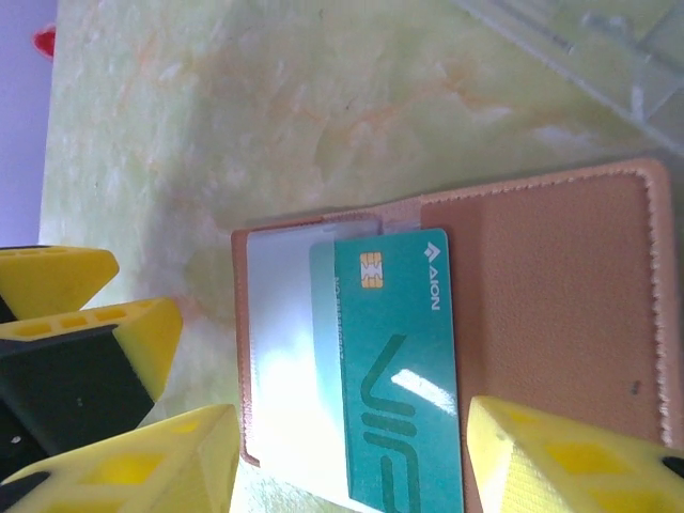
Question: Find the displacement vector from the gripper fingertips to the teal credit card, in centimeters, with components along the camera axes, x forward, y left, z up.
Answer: (3.4, -1.5, -0.7)

